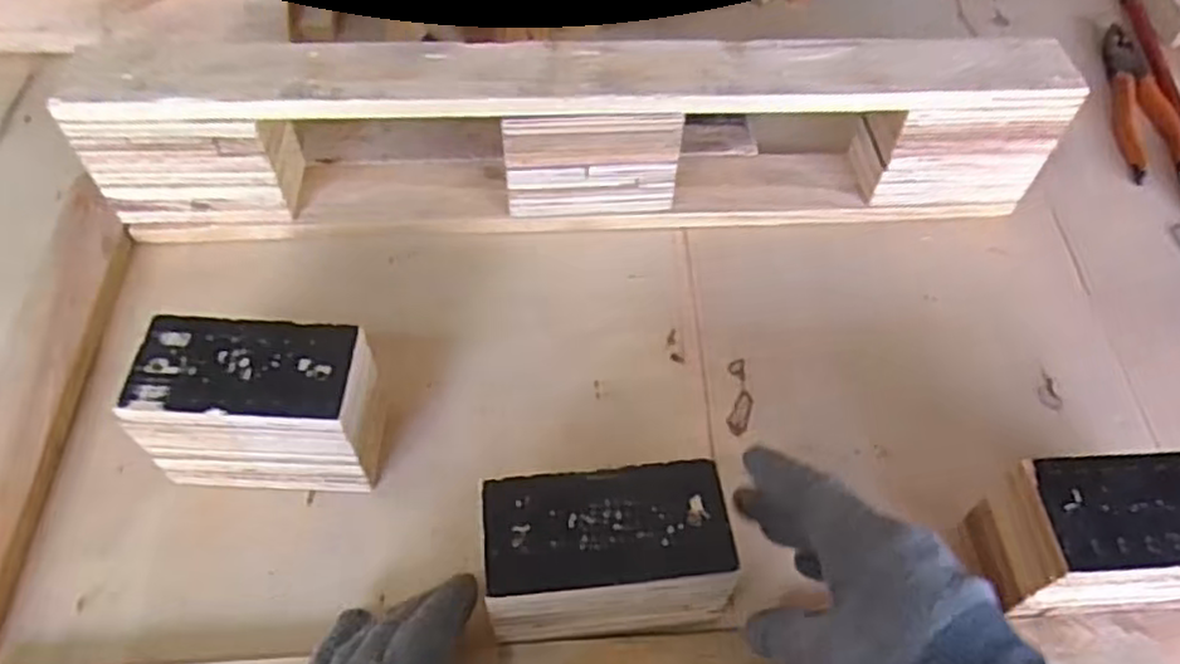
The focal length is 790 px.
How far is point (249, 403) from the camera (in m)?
0.418
